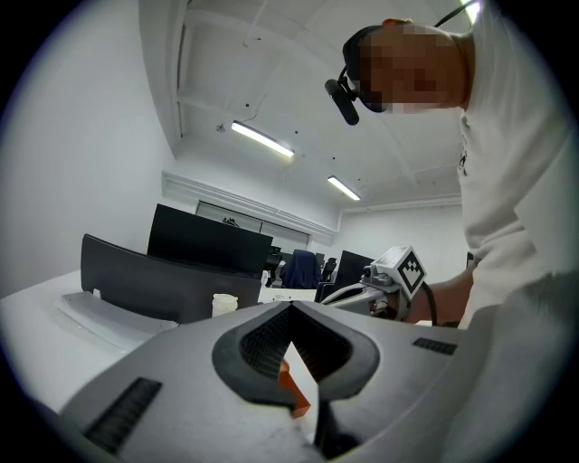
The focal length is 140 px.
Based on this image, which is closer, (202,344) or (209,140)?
(202,344)

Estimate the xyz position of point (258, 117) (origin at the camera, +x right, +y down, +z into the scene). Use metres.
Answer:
(-0.624, -2.288, 2.217)

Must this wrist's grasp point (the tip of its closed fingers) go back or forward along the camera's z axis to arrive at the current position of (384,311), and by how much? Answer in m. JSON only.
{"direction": "forward", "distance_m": 0.068}

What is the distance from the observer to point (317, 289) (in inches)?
32.42

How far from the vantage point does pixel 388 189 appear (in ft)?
11.15

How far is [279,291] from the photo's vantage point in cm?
121.6

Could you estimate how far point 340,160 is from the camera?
297.3cm

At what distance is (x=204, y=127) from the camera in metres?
2.48

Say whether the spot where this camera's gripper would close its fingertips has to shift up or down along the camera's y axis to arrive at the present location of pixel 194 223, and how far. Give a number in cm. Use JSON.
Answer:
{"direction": "up", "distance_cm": 9.0}

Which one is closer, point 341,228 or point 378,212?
point 378,212

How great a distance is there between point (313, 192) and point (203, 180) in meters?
3.16

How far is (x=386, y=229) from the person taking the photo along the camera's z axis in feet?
10.92

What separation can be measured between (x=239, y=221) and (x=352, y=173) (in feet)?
10.89

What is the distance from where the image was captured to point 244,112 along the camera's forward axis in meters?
2.12

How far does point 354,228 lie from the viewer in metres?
4.20

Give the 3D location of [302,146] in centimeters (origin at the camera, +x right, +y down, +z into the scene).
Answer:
(29.8, -196.1, 281.7)

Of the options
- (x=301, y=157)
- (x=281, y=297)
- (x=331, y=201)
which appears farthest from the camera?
(x=331, y=201)

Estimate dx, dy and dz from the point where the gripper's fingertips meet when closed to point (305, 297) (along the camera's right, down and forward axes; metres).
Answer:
(0.136, 0.559, 1.067)

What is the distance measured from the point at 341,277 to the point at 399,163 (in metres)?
3.37

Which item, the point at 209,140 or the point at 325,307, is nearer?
the point at 325,307

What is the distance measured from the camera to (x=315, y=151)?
2.90 metres

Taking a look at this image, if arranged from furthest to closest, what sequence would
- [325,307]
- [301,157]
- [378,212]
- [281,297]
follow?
1. [378,212]
2. [301,157]
3. [281,297]
4. [325,307]

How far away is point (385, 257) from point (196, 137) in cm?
436.5

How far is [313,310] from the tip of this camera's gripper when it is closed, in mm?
25

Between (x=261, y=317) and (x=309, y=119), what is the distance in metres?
2.99

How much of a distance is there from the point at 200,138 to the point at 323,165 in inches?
129.58

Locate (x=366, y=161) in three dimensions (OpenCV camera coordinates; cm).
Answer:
(180.4, -164.3, 273.7)
